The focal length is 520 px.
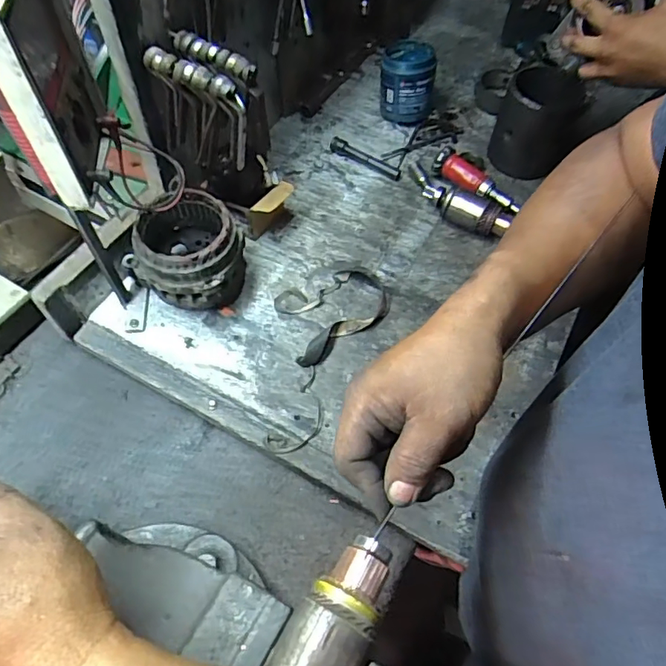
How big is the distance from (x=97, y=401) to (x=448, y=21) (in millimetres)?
1000

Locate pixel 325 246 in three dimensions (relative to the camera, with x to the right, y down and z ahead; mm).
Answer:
(-11, -130, 783)

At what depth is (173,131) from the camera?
66.0 centimetres

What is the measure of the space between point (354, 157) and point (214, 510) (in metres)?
0.595

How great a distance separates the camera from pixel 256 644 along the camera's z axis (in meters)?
0.310

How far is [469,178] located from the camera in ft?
2.683

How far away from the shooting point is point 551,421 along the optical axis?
0.374 meters

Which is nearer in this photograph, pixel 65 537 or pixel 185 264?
pixel 65 537

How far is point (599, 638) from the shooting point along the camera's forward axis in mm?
291

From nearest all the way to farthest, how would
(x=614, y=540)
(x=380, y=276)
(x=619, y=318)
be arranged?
(x=614, y=540), (x=619, y=318), (x=380, y=276)

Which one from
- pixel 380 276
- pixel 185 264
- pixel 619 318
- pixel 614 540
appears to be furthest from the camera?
pixel 380 276

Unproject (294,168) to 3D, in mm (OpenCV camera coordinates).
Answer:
(-64, -274, 870)

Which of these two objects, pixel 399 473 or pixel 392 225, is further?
pixel 392 225

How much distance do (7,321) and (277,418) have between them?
37.0cm

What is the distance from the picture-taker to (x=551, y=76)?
77.2cm

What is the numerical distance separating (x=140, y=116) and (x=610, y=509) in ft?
2.026

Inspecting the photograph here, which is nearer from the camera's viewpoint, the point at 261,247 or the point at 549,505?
the point at 549,505

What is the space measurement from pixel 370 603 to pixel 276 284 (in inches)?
19.74

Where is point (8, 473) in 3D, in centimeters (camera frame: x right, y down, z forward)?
(-39.9, 17.3, 64.3)

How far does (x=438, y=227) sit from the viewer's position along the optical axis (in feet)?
2.664

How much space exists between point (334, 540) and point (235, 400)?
206 millimetres

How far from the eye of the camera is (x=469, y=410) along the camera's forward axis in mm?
297

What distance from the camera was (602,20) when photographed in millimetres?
612
